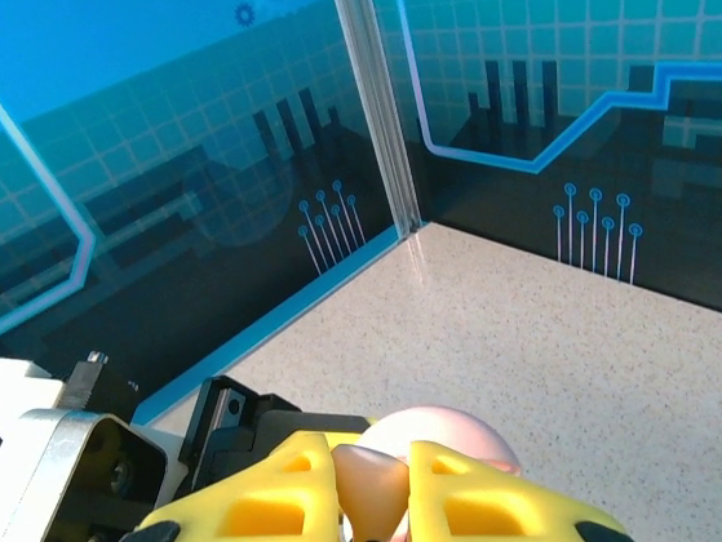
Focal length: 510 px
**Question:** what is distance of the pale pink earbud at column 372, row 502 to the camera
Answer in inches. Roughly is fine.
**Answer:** 3

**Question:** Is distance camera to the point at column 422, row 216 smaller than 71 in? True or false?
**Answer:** True.

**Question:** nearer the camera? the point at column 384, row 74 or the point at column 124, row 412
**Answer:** point at column 124, row 412

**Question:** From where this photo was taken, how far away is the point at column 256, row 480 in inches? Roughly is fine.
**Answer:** 3

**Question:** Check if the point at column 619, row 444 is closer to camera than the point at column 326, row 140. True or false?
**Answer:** True.

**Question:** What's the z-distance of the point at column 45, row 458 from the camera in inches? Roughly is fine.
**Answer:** 5

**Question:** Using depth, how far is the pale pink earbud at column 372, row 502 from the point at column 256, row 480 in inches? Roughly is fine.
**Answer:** 1

